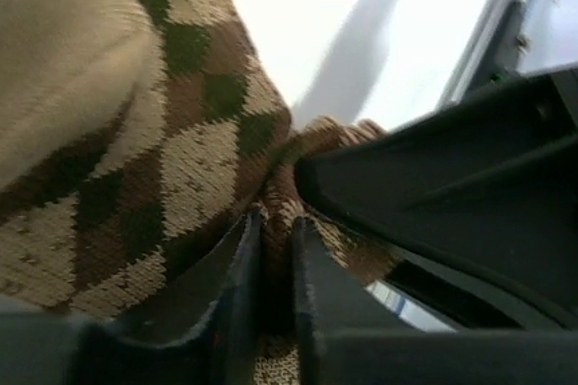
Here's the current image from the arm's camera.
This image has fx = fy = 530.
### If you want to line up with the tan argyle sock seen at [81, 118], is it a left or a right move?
left

